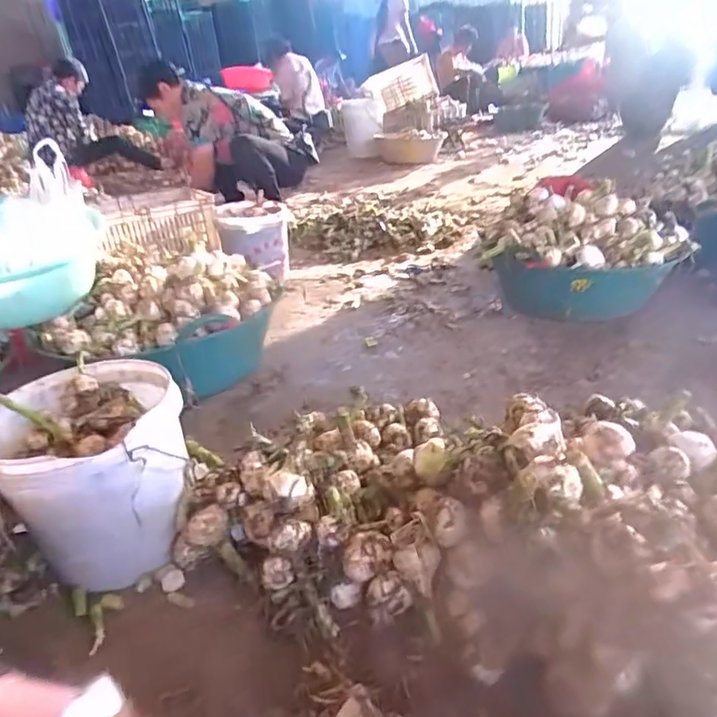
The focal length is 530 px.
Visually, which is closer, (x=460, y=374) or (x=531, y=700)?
(x=531, y=700)

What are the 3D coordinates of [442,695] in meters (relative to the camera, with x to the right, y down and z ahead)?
(0.091, 0.365, 0.561)

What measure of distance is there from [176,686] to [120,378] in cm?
43.6

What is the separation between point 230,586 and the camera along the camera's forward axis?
0.711 m

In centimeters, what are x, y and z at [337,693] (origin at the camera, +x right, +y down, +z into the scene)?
(-2.1, 35.1, 54.8)

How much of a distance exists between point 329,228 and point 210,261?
96.9 centimetres

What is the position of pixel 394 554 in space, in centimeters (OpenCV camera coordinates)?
(4.6, 24.5, 65.2)

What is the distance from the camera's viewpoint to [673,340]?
3.934 feet

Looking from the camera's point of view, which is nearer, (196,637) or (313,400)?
(196,637)

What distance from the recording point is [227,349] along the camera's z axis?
44.23 inches

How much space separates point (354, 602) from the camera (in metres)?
0.659

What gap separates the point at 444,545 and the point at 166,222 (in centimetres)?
141.6

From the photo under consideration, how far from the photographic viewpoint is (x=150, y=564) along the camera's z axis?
73.3cm

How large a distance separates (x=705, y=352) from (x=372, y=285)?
3.119ft

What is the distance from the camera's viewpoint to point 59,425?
0.752 m

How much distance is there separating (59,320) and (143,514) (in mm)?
579

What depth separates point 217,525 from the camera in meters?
0.710

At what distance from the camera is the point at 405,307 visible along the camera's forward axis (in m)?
1.537

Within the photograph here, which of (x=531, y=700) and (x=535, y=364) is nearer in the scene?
(x=531, y=700)

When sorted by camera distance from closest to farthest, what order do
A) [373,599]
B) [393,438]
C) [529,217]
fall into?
1. [373,599]
2. [393,438]
3. [529,217]

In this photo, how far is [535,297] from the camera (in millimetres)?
1488

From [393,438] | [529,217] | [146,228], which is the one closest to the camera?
[393,438]

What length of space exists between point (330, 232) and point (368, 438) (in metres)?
1.385
